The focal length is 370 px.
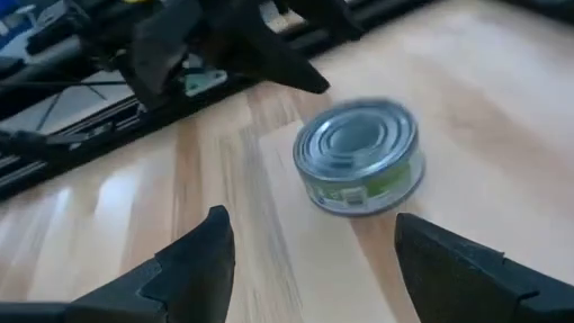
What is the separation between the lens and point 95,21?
344mm

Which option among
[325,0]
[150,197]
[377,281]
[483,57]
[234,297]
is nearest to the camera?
[377,281]

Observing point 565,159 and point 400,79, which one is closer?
point 565,159

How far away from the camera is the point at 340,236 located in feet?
0.748

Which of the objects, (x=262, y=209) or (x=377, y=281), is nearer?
(x=377, y=281)

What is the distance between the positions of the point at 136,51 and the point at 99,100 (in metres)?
0.449

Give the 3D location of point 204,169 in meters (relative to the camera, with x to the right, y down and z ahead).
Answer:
(-0.077, 0.007, 0.338)

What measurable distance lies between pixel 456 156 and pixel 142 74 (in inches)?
7.92

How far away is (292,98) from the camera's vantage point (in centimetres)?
37.4

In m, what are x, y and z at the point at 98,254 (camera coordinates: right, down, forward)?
(-0.158, 0.078, 0.302)

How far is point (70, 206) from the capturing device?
0.379 meters

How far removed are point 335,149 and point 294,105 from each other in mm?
138

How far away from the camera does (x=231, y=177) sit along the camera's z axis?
1.030 ft

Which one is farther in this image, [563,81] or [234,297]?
[563,81]

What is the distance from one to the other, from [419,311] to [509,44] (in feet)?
0.985

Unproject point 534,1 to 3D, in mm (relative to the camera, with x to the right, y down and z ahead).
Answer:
(215, -139, 319)

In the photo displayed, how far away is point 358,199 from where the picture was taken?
0.225 m

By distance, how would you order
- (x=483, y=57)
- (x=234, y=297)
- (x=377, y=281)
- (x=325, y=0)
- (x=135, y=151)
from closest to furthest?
(x=377, y=281) → (x=234, y=297) → (x=325, y=0) → (x=483, y=57) → (x=135, y=151)

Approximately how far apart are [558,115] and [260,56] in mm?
195

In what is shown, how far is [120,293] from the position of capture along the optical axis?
6.1 cm

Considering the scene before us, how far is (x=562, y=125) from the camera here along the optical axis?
22.9 centimetres

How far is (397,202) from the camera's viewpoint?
230 millimetres

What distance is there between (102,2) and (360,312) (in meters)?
0.350
